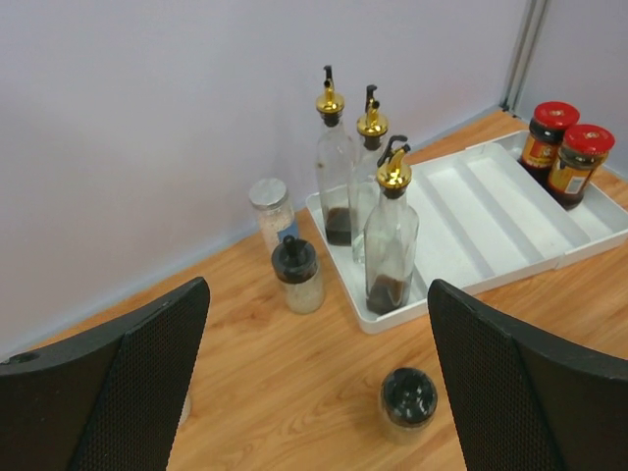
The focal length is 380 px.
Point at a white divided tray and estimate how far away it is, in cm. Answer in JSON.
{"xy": [494, 231], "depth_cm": 63.9}
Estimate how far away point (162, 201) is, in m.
0.592
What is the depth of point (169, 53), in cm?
46.4
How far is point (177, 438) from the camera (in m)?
0.495
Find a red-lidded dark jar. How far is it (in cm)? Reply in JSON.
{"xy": [554, 117], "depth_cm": 59.9}
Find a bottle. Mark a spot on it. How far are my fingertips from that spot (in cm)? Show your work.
Where the fingertips would meet: pixel (317, 291), depth ≈ 14.9 cm
Bottle: pixel (391, 230), depth ≈ 42.4 cm
Forward = object depth - fingertip depth = 42.4 - 14.9 = 27.5 cm
Right of the fingertips ≈ 7.9 cm
Down from the fingertips ≈ -3.0 cm
Distance = sqrt(forward^2 + right^2 + down^2) = sqrt(27.5^2 + 7.9^2 + (-3.0)^2) = 28.8 cm
